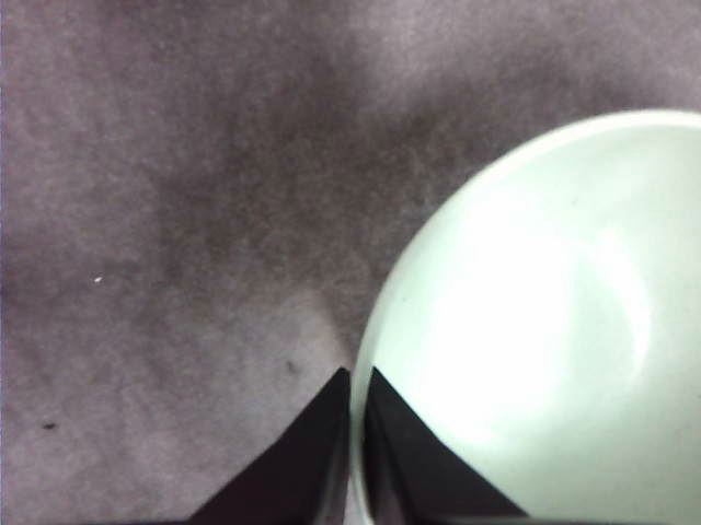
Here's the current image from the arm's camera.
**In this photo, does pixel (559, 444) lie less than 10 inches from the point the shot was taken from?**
Yep

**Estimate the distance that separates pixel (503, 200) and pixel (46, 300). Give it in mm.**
136 millimeters

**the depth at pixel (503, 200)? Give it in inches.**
5.4 inches

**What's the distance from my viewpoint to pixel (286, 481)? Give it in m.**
0.075 meters

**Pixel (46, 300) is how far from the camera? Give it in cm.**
14.8 centimeters

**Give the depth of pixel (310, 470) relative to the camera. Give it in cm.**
7.8 centimeters

